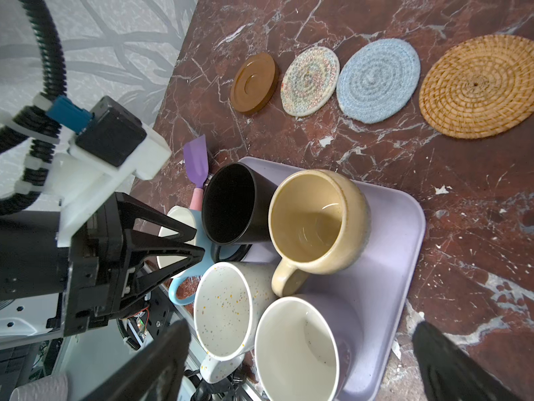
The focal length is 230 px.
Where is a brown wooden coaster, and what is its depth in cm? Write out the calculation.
Pixel: (485, 87)
Edge pixels: (464, 42), (507, 129)
Span in pixels = sqrt((507 - 464)**2 + (129 - 42)**2) = 97 px
Physical span ~ 10.5 cm
Depth = focal length * physical span / span in pixels = 230 * 10.5 / 97 = 24.9 cm
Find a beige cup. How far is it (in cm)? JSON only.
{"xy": [318, 212], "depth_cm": 28.5}
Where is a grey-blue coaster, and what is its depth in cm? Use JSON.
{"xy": [378, 78], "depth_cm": 29.2}
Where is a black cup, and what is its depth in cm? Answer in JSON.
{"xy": [238, 194], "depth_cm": 30.0}
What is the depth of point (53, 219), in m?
0.161
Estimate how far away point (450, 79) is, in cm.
24.9
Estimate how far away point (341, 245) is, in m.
0.193
